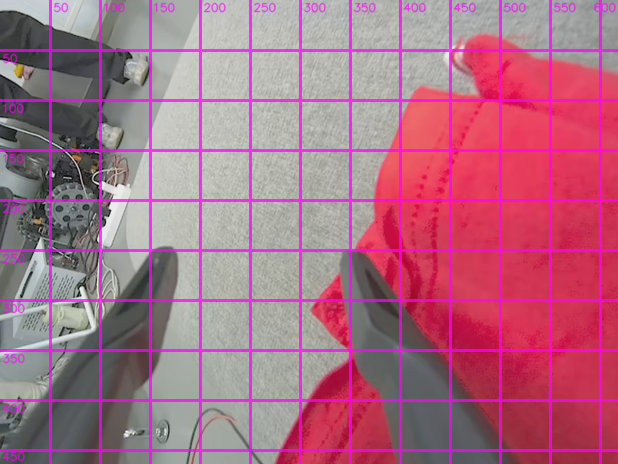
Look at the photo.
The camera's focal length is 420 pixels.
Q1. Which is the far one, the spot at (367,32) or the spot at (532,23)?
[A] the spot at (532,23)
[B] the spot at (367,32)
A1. [B] the spot at (367,32)

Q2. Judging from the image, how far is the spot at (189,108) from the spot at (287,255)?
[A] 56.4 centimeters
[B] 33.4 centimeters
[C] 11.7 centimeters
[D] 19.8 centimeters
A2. [D] 19.8 centimeters

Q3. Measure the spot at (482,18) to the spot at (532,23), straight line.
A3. 2.1 centimeters

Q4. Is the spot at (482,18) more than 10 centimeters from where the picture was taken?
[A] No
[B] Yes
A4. [B] Yes

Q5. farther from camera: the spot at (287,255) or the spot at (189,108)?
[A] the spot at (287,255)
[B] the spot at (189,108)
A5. [B] the spot at (189,108)

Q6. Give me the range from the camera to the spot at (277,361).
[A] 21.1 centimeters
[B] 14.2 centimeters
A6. [A] 21.1 centimeters

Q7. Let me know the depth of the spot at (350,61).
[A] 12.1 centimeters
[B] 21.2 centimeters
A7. [B] 21.2 centimeters

